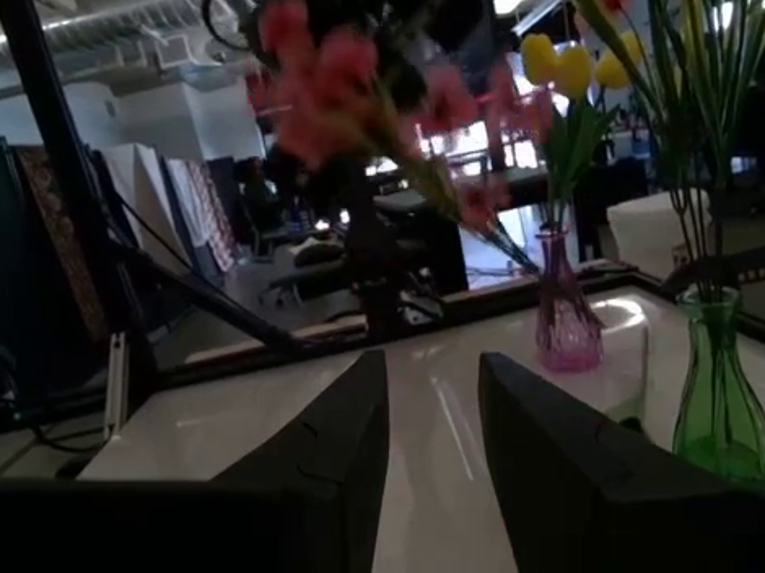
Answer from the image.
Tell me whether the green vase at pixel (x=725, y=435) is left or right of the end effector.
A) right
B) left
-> A
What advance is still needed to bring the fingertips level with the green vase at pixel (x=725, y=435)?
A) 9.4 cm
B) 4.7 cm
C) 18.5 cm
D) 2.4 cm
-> C
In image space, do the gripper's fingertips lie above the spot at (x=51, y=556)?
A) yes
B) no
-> A
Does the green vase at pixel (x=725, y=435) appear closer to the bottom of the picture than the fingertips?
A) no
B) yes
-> B
